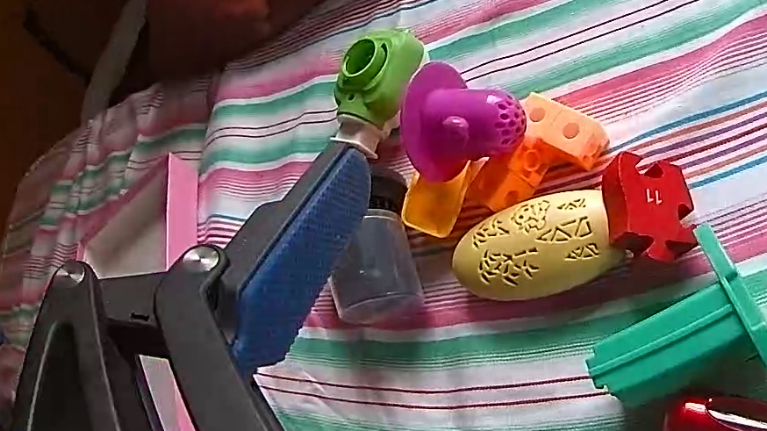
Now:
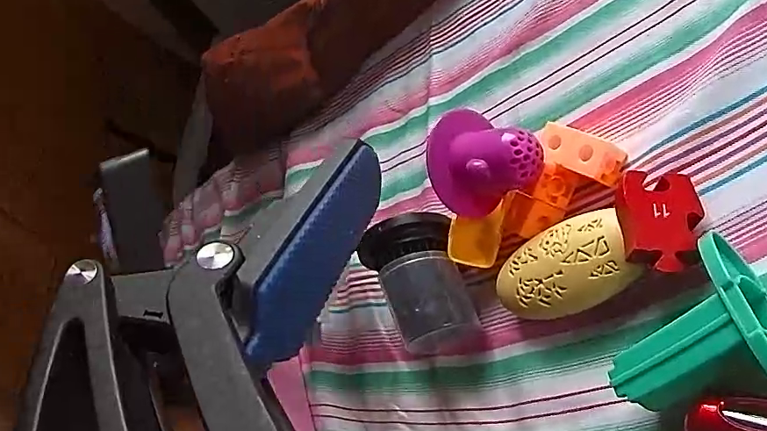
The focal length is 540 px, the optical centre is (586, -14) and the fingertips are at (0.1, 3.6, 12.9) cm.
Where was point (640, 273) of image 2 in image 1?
[618, 261]
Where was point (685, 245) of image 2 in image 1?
[678, 235]
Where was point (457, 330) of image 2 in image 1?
[398, 301]
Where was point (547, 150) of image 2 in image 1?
[529, 121]
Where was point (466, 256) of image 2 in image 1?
[418, 222]
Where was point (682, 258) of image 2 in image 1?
[672, 248]
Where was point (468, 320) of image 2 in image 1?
[411, 292]
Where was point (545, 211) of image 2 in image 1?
[516, 184]
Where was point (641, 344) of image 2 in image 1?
[625, 334]
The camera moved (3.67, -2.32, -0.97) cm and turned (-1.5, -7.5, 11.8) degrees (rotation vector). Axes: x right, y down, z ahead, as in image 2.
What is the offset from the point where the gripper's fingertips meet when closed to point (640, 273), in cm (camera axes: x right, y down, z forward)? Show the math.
Same point in image 1: (618, 261)
Lens distortion: large, but it has little effect on this depth
Without the rotation = (618, 261) rotated by (1.5, 7.5, -11.8) degrees = (744, 230)
Parallax in x = 744 - 640 = 104 px
Pixels from centre = 744 - 586 = 158 px
Depth = (focal length * move right - pixels from centre * move ahead) / parallax = (540 * 3.67 - 158 * (-0.97)) / 104 = (1981.8 - (-153.26)) / 104 = 2135.06 / 104 = 20.5 cm
Right of the camera ≈ 2.3 cm
Down from the camera ≈ 12.1 cm
Offset = (right, down, depth) - fingertips = (2.3, 12.1, 20.5) - (0.1, 3.6, 12.9) = (2.2, 8.5, 7.6) cm
Between the fingers? no
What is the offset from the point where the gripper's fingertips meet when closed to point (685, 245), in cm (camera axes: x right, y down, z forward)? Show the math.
Same point in image 1: (678, 235)
Lens distortion: large, but it has little effect on this depth
Without the rotation = (678, 235) rotated by (1.5, 7.5, -11.8) degrees = (800, 195)
Parallax in x = 800 - 685 = 115 px
Pixels from centre = 800 - 586 = 214 px
Depth = (focal length * move right - pixels from centre * move ahead) / parallax = (540 * 3.67 - 214 * (-0.97)) / 115 = (1981.8 - (-207.58)) / 115 = 2189.38 / 115 = 19.0 cm
Right of the camera ≈ 3.8 cm
Down from the camera ≈ 10.0 cm
Offset = (right, down, depth) - fingertips = (3.8, 10.0, 19.0) - (0.1, 3.6, 12.9) = (3.7, 6.4, 6.1) cm
Between the fingers? no
